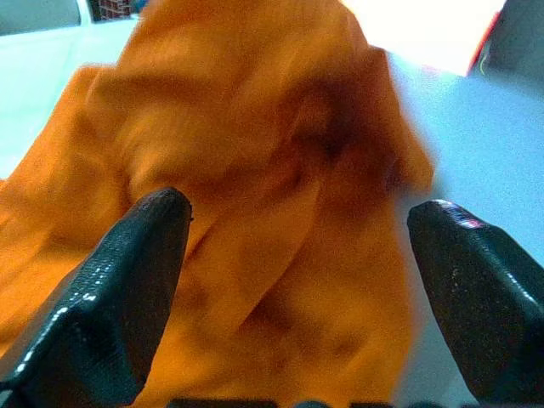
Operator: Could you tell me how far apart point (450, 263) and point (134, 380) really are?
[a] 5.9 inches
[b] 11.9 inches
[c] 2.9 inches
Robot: c
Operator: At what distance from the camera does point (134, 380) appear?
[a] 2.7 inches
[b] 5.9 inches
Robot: a
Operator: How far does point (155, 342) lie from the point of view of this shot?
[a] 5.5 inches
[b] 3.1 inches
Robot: b
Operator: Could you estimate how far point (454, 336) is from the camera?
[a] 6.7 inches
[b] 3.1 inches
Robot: b
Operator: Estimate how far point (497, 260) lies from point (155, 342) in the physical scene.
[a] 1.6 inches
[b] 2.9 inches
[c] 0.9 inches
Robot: b
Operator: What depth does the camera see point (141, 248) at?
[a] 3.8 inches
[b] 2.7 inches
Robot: b
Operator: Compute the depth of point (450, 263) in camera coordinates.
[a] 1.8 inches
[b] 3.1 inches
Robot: b
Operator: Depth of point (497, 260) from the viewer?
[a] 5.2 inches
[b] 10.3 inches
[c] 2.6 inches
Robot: c
